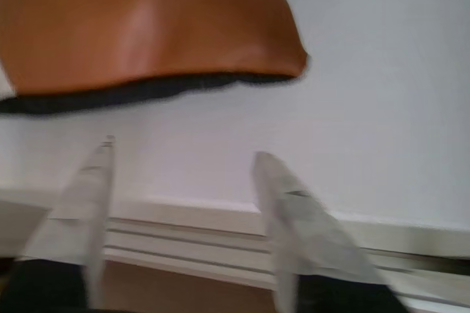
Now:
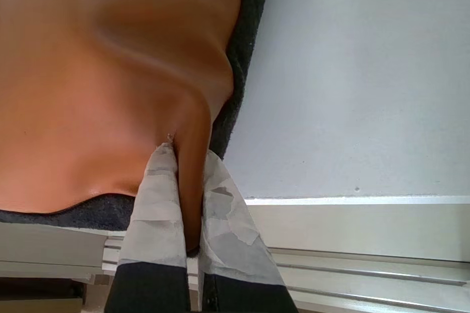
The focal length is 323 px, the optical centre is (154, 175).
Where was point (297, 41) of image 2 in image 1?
[439, 63]
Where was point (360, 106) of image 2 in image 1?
out of view
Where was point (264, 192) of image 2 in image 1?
[401, 211]
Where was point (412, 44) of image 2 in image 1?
out of view
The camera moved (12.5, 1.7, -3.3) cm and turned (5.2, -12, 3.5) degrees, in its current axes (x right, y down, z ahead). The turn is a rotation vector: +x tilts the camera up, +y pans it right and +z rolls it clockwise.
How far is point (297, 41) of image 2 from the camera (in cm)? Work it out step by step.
In image 1: (439, 63)
Lens distortion: too large to triangulate
Estimated depth ~ 19.7 cm
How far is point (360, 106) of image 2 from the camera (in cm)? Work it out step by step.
In image 1: out of view, so can't triangulate
Estimated depth ~ 16.9 cm
